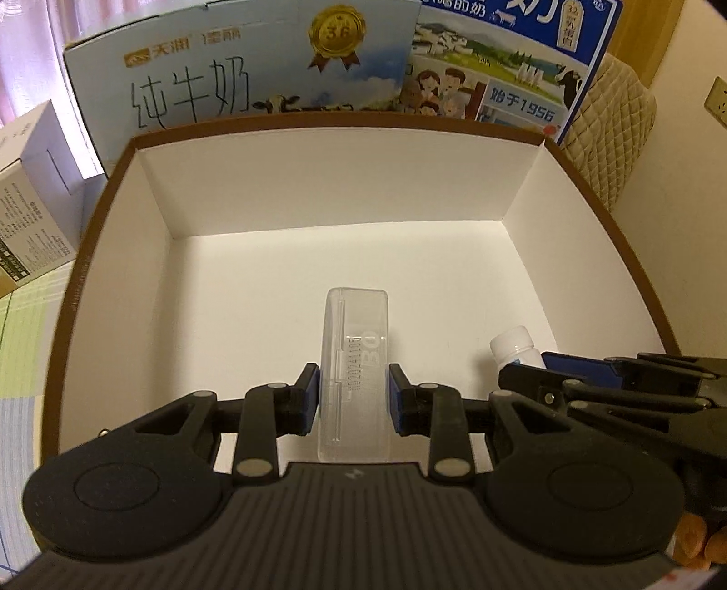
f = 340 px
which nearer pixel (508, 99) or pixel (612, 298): Pixel (612, 298)
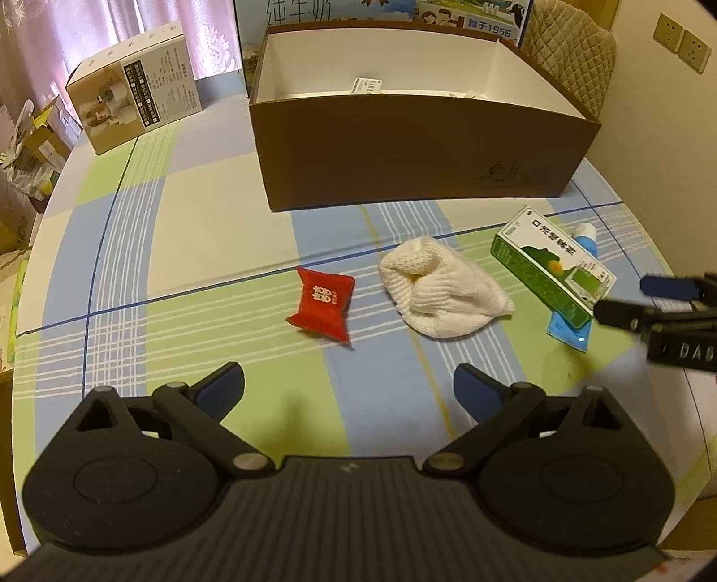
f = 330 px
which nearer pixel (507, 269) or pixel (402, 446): Pixel (402, 446)
